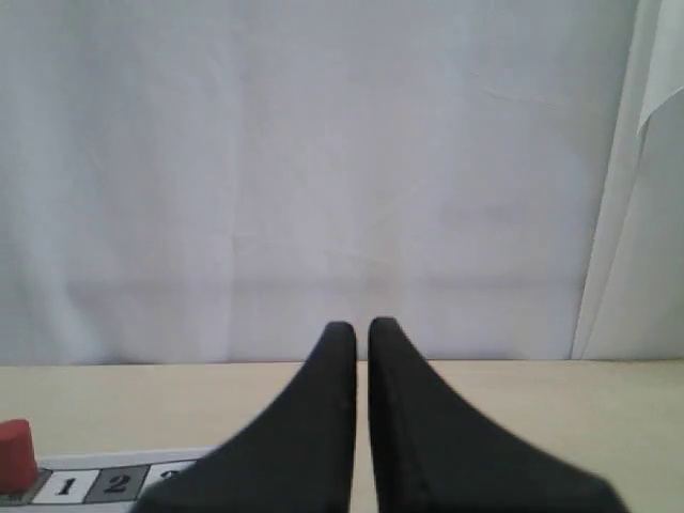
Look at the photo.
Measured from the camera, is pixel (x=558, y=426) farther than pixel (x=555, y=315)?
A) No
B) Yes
A
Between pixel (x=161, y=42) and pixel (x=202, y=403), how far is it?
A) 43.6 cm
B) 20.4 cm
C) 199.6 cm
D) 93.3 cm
A
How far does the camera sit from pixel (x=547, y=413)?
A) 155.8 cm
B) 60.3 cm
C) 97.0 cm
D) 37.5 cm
B
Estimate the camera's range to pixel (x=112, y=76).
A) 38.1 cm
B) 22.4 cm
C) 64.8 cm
C
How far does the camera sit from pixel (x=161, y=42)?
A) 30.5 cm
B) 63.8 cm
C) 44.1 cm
B
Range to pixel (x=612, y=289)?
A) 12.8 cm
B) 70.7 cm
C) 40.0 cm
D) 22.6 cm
B
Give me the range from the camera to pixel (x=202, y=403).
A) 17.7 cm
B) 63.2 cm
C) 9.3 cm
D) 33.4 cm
B
